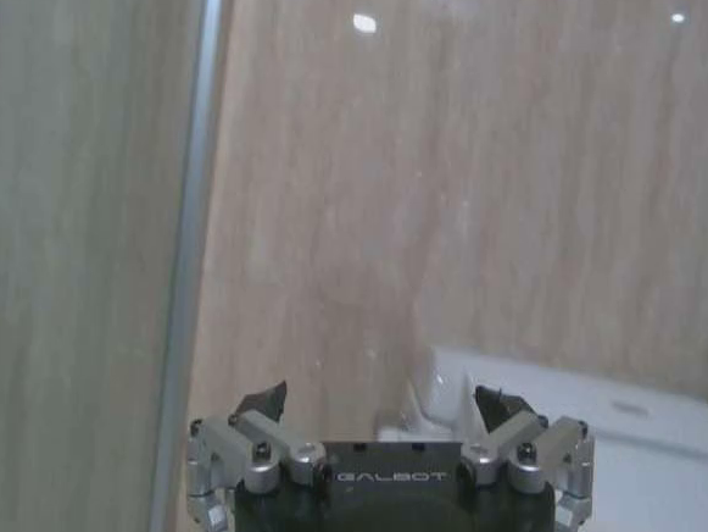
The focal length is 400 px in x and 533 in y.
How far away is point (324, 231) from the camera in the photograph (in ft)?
2.104

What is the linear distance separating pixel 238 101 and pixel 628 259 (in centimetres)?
69.4

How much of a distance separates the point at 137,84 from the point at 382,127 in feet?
1.300

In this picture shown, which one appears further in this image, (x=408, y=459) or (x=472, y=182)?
(x=472, y=182)

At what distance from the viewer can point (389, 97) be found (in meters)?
0.653

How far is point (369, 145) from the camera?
64.9 centimetres

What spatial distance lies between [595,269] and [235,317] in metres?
0.611

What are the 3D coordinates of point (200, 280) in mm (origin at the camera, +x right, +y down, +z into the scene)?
(-243, 17, 628)

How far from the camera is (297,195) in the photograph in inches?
25.23

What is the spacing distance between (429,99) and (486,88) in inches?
3.92

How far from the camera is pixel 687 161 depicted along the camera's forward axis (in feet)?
2.197

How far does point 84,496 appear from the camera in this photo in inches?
26.54

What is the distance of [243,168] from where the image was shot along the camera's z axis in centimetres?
63.8

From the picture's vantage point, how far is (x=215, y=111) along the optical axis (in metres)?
0.636

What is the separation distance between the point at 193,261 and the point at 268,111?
0.215m

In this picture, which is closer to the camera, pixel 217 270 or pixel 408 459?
pixel 408 459

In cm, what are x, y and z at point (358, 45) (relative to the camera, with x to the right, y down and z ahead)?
(0.7, -27.1, 65.2)

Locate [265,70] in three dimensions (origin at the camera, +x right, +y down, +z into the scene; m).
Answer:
(-0.145, -0.237, 0.645)

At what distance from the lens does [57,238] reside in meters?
0.639

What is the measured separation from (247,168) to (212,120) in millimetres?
79

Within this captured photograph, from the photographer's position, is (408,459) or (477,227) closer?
(408,459)
